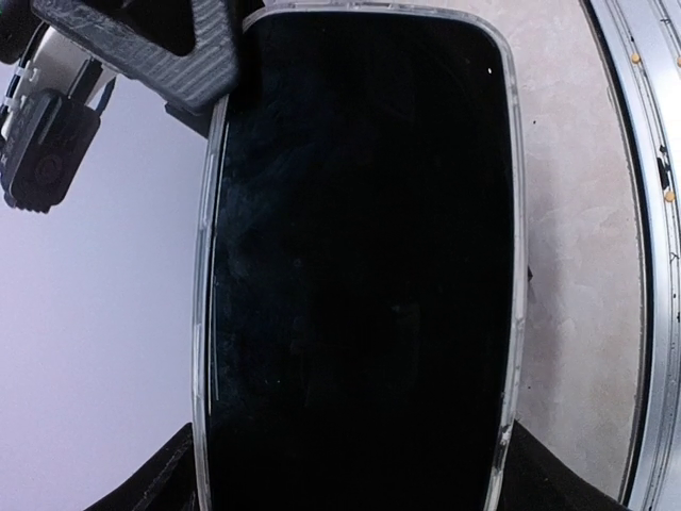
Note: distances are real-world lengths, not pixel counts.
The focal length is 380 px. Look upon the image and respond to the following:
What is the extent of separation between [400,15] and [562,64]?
0.609 feet

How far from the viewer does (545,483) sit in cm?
6.2

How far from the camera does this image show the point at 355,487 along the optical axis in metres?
0.077

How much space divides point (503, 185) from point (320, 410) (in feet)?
0.209

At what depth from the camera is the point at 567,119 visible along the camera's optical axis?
0.643 ft

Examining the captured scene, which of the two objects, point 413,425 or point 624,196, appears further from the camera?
point 624,196

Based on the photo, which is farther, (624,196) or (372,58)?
(624,196)

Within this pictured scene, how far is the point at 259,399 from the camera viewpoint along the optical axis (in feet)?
0.252

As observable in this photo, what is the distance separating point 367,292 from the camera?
0.079 metres

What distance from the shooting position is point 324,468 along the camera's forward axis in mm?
77

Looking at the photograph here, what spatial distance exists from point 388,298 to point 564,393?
0.596ft

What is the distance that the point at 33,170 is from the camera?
12.0cm

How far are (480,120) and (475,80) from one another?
1.0 centimetres

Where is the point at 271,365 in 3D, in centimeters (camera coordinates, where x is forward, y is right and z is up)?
(7.7, -1.5, -2.3)

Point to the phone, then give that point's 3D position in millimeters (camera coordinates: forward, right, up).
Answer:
[356, 266], at (79, 3, -2)

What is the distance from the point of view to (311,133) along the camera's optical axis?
8.1 centimetres

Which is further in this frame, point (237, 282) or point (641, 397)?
point (641, 397)

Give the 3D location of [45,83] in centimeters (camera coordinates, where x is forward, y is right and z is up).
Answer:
(11.2, -12.5, 7.3)
